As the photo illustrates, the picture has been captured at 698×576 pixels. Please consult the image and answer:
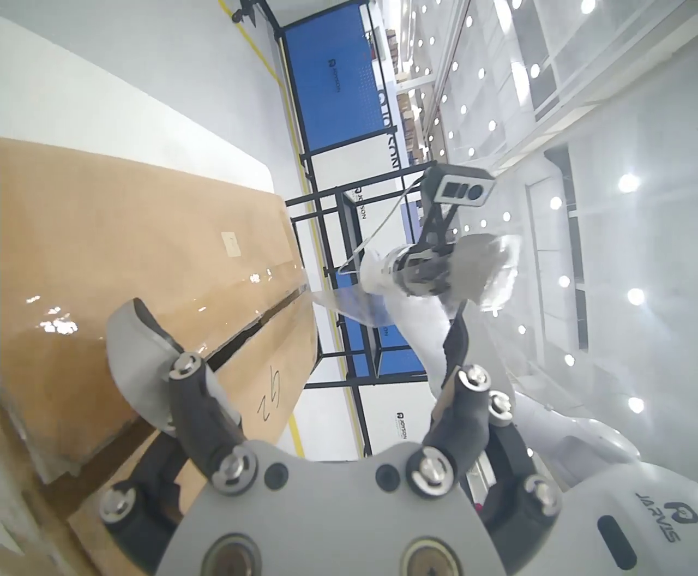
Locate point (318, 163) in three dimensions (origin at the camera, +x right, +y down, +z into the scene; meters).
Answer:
(-0.173, -1.509, 3.035)

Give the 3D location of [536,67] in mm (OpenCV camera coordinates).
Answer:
(2769, -3067, 3235)

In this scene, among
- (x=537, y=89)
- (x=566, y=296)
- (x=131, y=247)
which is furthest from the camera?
(x=566, y=296)

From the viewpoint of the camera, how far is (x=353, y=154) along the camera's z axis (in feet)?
9.578

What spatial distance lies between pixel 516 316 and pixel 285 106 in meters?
4.790

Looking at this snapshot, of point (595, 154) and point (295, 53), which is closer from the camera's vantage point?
point (295, 53)

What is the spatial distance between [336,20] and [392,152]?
1.590 metres

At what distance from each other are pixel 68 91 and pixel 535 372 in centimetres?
569.2

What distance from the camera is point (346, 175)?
2979 mm

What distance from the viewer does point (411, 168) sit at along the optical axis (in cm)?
90.2

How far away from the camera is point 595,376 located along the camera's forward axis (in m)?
3.630

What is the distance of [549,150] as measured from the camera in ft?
12.525

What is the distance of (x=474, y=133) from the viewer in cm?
445.0

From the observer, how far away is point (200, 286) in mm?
163

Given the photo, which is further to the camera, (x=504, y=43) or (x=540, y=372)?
(x=540, y=372)

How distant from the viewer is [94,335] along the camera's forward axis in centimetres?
9.9

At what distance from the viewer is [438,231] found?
0.314 meters

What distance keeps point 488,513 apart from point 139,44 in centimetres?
178.9

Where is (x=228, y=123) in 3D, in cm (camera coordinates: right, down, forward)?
(-70.3, -112.8, 169.6)

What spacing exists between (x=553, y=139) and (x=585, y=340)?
3.185 m

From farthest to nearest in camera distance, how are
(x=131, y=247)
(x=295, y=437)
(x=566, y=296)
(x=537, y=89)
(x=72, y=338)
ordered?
1. (x=566, y=296)
2. (x=537, y=89)
3. (x=295, y=437)
4. (x=131, y=247)
5. (x=72, y=338)

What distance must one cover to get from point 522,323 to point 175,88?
5444mm

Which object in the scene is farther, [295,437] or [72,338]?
[295,437]
